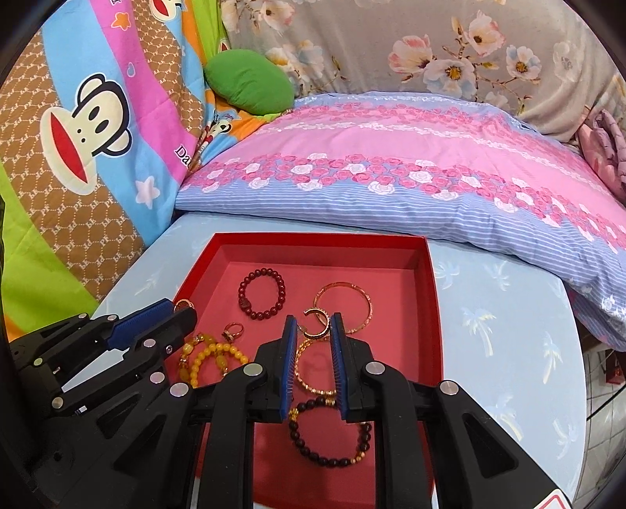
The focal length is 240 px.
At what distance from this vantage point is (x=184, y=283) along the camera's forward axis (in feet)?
0.739

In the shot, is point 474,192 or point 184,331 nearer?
point 184,331

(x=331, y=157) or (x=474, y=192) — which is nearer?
(x=474, y=192)

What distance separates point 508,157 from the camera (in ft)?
1.235

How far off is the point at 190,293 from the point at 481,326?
30.0cm

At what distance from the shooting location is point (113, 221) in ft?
0.955

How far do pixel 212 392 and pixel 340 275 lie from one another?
0.204 meters

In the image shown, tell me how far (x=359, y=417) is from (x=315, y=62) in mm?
1092

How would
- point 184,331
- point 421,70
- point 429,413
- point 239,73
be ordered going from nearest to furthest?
point 429,413
point 184,331
point 239,73
point 421,70

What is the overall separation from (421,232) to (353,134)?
0.326 metres

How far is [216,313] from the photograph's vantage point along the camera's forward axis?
0.252 meters

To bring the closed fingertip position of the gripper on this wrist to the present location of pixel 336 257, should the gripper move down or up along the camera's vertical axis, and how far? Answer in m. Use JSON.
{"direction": "up", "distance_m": 0.042}

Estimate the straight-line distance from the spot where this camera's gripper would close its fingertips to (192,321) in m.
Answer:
0.080

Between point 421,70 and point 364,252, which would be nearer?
point 364,252

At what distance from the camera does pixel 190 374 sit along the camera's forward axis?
0.188 meters

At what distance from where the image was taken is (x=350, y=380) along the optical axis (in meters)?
0.073

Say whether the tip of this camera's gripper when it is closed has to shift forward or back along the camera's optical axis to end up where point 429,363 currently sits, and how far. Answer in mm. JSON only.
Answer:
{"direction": "forward", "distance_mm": 31}

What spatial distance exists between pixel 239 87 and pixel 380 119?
1.468 ft

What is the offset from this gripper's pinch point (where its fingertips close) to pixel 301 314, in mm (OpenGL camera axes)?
(-14, -15, -108)

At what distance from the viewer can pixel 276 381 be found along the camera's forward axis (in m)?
0.075

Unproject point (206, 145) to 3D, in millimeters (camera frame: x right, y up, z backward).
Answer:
(-262, 286, -500)

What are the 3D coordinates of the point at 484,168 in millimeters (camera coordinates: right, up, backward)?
(313, 174, -340)

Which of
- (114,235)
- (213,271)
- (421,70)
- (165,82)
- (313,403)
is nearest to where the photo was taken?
(313,403)

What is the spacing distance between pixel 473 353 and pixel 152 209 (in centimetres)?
51.7

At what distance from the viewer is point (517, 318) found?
184 millimetres

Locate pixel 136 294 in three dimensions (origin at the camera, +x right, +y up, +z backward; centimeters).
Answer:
(-26.8, -4.7, -29.2)

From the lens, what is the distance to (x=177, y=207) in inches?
16.52
